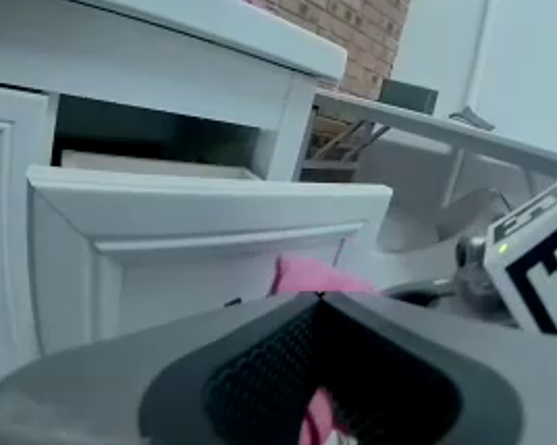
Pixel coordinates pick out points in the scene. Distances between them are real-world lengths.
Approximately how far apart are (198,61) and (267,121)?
133mm

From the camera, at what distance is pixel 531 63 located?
0.791m

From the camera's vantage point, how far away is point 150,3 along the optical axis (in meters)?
0.238

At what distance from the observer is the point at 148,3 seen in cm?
23.7

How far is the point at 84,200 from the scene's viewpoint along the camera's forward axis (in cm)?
14.2

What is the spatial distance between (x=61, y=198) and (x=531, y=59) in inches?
50.81

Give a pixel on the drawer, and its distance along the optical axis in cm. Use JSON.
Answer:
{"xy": [186, 238], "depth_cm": 19.1}

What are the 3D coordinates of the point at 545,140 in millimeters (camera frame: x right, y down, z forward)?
(901, -224, 824)

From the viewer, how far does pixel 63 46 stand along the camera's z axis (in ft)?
0.804

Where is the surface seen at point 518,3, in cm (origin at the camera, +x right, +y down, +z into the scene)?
(88.3, -74.4, 75.6)

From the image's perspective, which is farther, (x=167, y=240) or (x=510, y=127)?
(x=510, y=127)

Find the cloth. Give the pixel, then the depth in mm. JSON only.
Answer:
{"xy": [314, 277], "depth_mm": 198}

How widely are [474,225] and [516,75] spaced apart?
68.6 cm

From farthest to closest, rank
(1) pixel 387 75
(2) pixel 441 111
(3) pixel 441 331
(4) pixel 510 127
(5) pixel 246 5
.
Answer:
(1) pixel 387 75 → (2) pixel 441 111 → (4) pixel 510 127 → (5) pixel 246 5 → (3) pixel 441 331

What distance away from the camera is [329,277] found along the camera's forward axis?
20.0 centimetres

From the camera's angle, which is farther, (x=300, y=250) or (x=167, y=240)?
(x=300, y=250)

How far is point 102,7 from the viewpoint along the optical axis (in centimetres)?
23.7

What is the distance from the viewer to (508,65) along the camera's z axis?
848 millimetres

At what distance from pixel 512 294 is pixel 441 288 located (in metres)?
0.079
